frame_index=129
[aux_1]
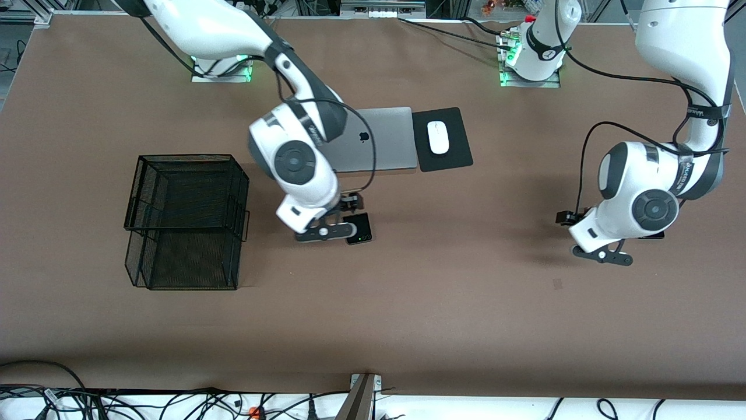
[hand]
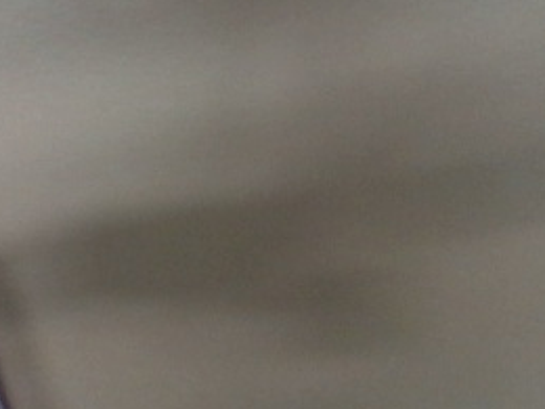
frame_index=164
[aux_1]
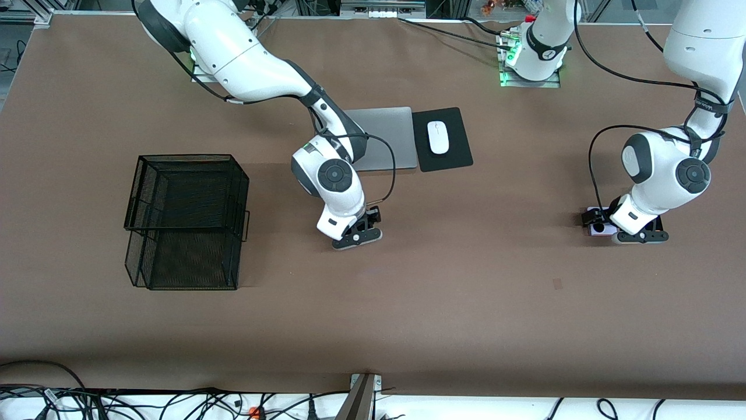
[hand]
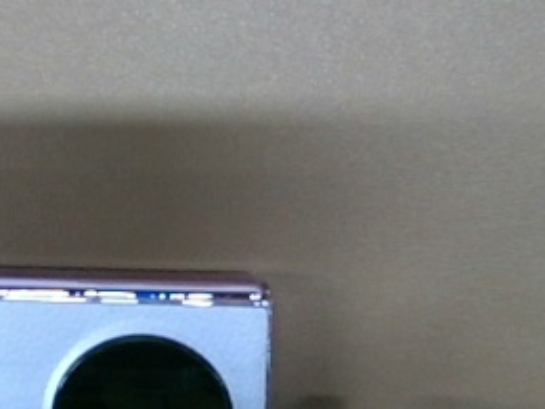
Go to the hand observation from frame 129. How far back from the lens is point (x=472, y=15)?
22.0cm.
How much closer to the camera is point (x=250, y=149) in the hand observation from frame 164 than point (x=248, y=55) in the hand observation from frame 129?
6.9cm.
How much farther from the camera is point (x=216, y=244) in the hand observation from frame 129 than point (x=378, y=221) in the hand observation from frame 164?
8.7cm.
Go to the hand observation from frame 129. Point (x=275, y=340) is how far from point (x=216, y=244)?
3.7cm.
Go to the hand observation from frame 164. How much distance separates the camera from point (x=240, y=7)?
14.8cm.
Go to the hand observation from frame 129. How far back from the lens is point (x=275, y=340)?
25.9cm.
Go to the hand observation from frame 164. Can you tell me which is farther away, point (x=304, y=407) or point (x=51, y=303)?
Point (x=304, y=407).
